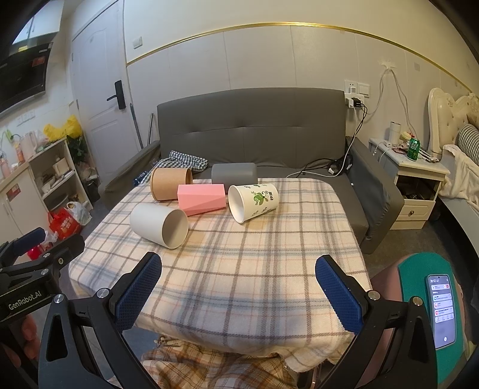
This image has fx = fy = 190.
To put the tan cup near (165, 180) on the opposite side of the white cup near (248, 201) in the camera's view, should it be moved left or right?

Right

After spinning the image half a turn, is the tan cup near (165, 180) on the left-hand side?

No

